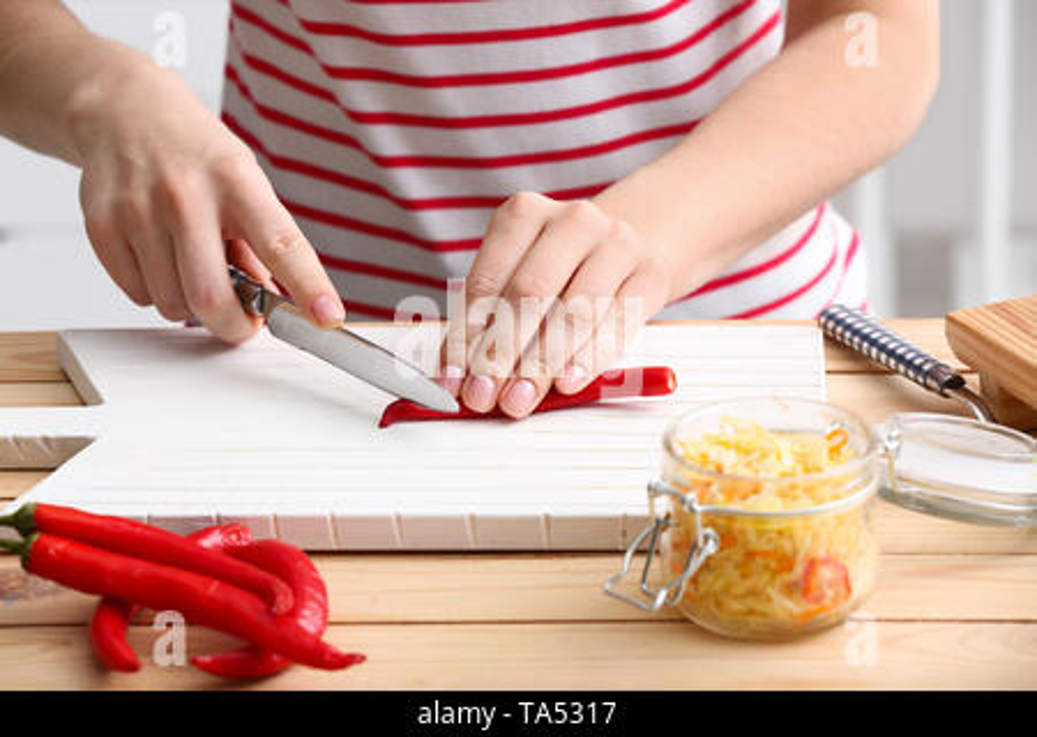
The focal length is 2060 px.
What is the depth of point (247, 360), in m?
0.94
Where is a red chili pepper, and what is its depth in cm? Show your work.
Pixel: (176, 597)
Opposite edges: (1, 542), (356, 657)
Apparent span = sqrt((356 - 1)^2 + (657 - 542)^2) = 373 px
True span ≈ 13.1 cm
Distance = focal length * true span / apparent span = 2060 * 13.1 / 373 = 72.3 cm
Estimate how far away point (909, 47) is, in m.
1.00
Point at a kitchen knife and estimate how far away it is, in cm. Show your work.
Pixel: (342, 348)
Opposite edges: (231, 277), (457, 411)
Apparent span = sqrt((457 - 231)^2 + (411 - 277)^2) = 263 px
True span ≈ 11.3 cm
Distance = focal length * true span / apparent span = 2060 * 11.3 / 263 = 88.5 cm
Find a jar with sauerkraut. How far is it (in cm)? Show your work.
Pixel: (761, 519)
Opposite edges: (651, 609), (860, 420)
Apparent span = sqrt((860 - 651)^2 + (609 - 420)^2) = 282 px
True span ≈ 9.7 cm
Distance = focal length * true span / apparent span = 2060 * 9.7 / 282 = 70.9 cm
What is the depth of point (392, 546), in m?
0.79
